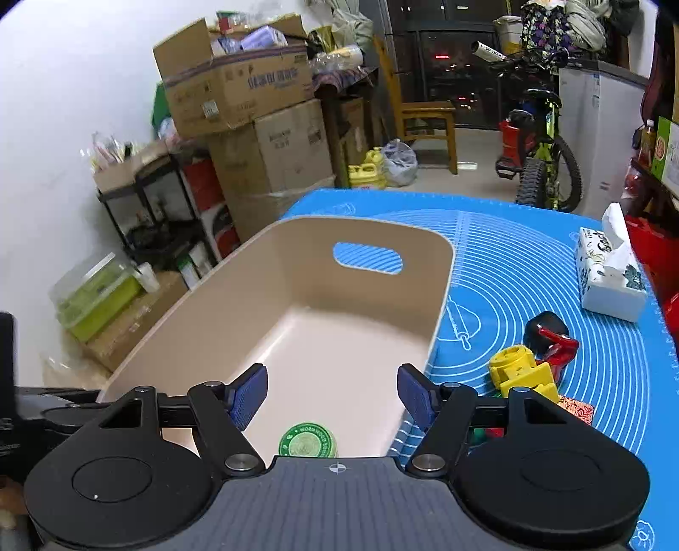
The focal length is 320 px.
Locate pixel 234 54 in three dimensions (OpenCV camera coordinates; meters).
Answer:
(-0.287, -0.673, 0.651)

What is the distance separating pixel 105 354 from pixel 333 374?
0.784 meters

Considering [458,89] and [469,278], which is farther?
[458,89]

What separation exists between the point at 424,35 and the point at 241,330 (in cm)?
305.2

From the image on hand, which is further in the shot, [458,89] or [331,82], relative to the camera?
[458,89]

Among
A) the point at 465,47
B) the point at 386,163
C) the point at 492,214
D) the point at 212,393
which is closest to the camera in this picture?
the point at 212,393

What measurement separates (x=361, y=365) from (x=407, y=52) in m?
2.783

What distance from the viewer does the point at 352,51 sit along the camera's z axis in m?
1.268

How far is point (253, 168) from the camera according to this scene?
923mm

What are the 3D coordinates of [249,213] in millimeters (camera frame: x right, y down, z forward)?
(-315, -300, 1071)

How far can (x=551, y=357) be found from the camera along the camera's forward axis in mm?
236

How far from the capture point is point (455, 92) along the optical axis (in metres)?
2.346

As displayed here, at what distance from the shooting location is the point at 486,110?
235.4 cm

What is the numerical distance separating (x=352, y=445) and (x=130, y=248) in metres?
1.152

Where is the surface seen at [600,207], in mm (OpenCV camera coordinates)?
(1171, -406, 1014)

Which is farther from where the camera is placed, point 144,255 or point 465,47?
point 465,47

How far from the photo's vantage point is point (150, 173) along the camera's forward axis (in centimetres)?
80.2

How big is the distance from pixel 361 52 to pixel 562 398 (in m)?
1.804

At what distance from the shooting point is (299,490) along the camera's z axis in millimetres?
50

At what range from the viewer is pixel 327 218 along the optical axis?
0.322 m

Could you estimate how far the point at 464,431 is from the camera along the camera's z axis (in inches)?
2.70

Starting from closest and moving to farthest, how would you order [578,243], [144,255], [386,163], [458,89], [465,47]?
[578,243] → [144,255] → [386,163] → [465,47] → [458,89]

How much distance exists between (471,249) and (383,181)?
125.2 centimetres
